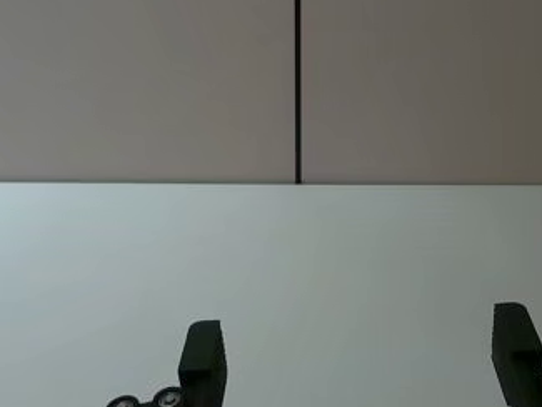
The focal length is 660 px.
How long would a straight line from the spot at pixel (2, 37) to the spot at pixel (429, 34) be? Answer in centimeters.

28.8 centimeters

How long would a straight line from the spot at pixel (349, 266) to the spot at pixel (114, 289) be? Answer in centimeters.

15.2 centimeters

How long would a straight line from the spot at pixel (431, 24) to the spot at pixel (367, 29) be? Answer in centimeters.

4.2 centimeters

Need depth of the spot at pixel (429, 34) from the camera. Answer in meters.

0.425 meters

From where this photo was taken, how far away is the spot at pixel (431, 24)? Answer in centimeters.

42.1 centimeters

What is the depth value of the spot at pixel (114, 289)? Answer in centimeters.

43.7 centimeters

